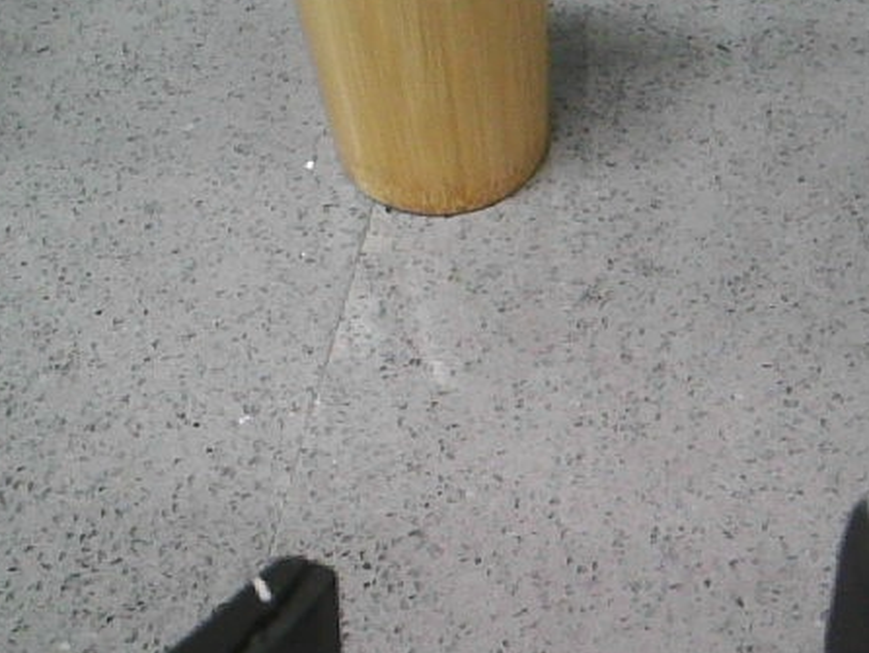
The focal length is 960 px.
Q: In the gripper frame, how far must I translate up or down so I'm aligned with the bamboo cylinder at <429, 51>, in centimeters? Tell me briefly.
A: The gripper should go 5.5 centimeters up.
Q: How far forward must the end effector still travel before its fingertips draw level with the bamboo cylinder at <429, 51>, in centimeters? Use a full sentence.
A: Measured along the approach axis, the fingertips are short of the bamboo cylinder at <429, 51> by 20.0 centimeters.
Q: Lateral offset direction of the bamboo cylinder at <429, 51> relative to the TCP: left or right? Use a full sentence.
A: The lateral correction needed for the bamboo cylinder at <429, 51> is to the left.
